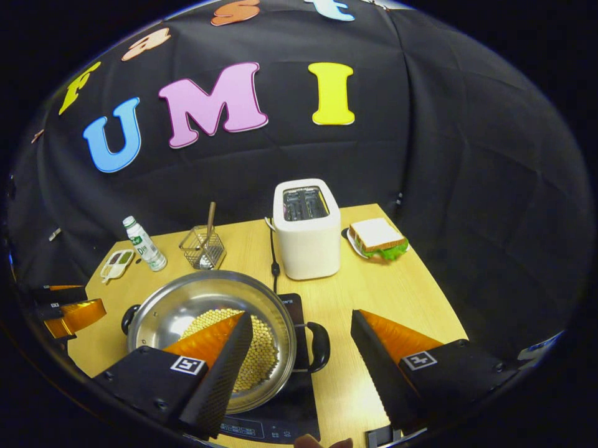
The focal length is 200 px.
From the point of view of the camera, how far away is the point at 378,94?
0.61 metres

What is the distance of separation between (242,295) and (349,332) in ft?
0.70

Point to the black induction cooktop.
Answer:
(279, 410)

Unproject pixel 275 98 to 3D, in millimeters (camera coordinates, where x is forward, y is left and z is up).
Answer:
(595, 87, 520)

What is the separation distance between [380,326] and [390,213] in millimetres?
1035

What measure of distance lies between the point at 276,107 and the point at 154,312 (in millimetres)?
772

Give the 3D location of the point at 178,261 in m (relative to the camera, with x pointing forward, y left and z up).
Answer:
(0.560, 0.394, -0.137)

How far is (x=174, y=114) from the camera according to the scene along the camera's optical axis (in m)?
0.55

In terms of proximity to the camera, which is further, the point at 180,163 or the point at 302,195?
the point at 180,163

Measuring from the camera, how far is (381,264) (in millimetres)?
460

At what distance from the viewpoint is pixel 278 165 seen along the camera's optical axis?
0.76 meters

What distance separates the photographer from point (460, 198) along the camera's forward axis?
0.61 meters

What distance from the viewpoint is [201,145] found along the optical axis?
654mm

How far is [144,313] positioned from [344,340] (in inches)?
14.45

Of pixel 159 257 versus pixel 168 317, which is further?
pixel 159 257

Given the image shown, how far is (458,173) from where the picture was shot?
584 mm

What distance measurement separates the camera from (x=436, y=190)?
2.376 ft

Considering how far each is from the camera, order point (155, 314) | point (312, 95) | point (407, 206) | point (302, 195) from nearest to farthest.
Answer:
point (155, 314) < point (302, 195) < point (312, 95) < point (407, 206)
